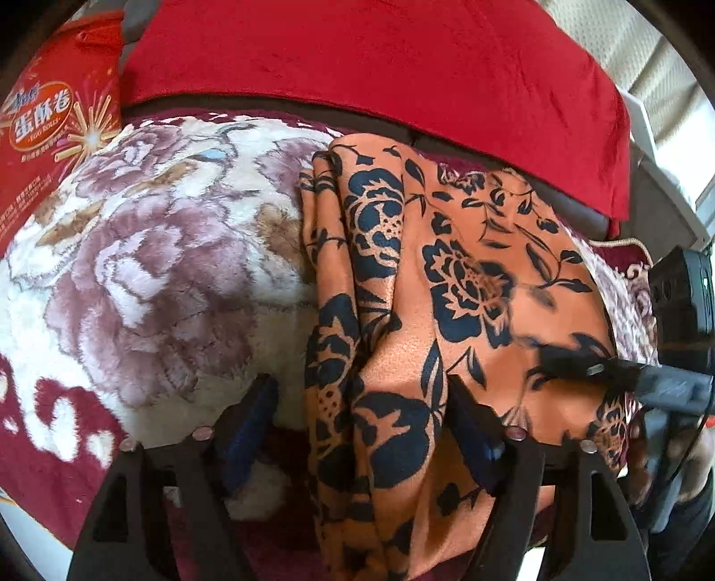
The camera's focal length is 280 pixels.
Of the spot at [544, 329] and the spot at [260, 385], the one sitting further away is the spot at [544, 329].
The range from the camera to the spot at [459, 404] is 8.9 centimeters.
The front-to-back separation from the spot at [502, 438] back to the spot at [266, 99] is 22.6 centimeters.
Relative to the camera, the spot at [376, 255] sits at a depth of 11.0 centimeters.
